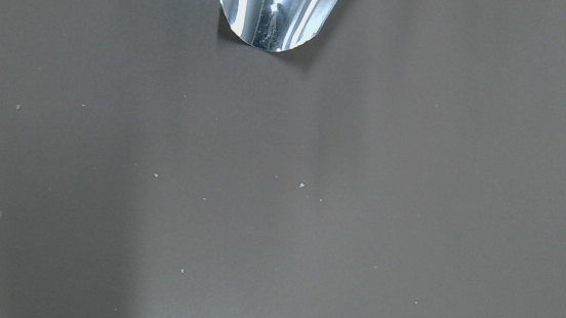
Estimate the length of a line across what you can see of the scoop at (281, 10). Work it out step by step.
Physical size ≈ 7.3 cm
Edge pixels: (223, 10), (331, 10)
Apparent size = 331 - 223 = 108 px
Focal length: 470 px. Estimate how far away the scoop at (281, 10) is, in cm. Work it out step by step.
Distance from the camera = focal length × physical size / apparent size = 470 × 7.3 / 108 = 31.8 cm
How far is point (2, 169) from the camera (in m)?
0.325
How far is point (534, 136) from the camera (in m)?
0.351
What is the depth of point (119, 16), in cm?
32.6
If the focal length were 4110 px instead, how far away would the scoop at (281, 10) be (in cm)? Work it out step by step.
Distance from the camera = focal length × physical size / apparent size = 4110 × 7.3 / 108 = 277.8 cm
